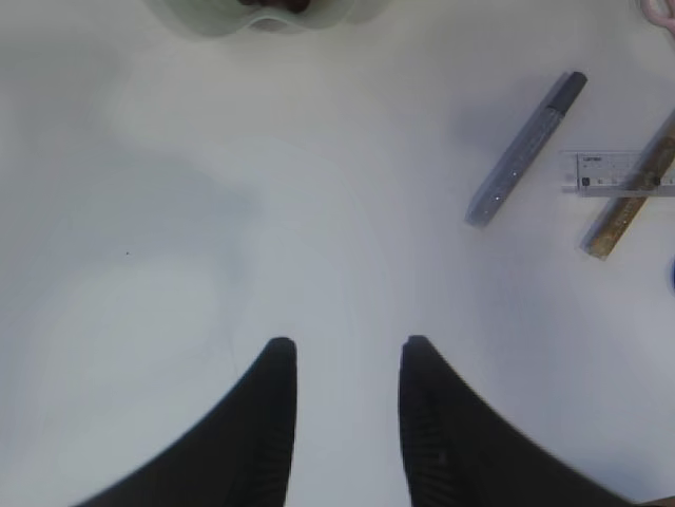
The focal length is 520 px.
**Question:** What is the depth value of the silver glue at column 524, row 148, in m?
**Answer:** roughly 0.357 metres

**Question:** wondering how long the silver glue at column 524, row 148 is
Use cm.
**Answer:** roughly 12.9 centimetres

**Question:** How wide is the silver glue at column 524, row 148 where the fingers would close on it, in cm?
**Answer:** roughly 1.9 centimetres

